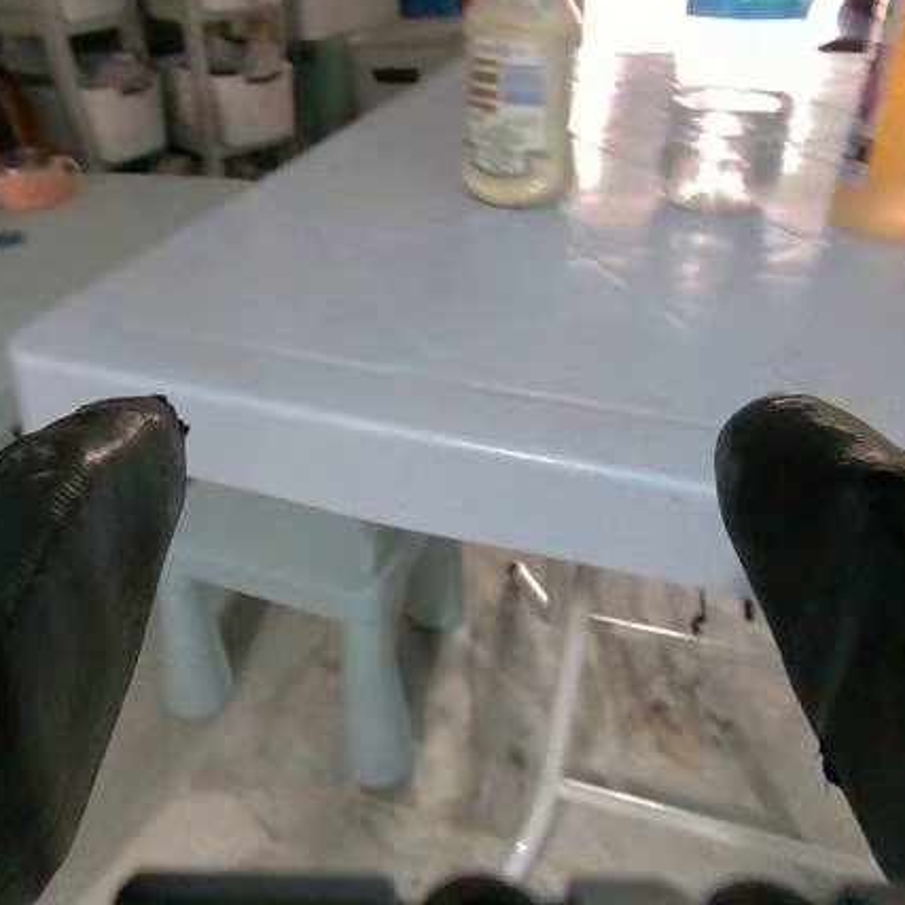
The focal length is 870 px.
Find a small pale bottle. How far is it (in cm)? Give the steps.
Position in the image: (524, 26)
Edge pixels: (469, 60), (571, 60)
Span in pixels = 571 - 469 = 102 px
True span ≈ 5.2 cm
Depth = focal length × true span / span in pixels = 870 × 5.2 / 102 = 44.4 cm
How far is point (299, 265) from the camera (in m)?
0.407
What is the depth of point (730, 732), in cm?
101.5
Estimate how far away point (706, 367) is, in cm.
31.6
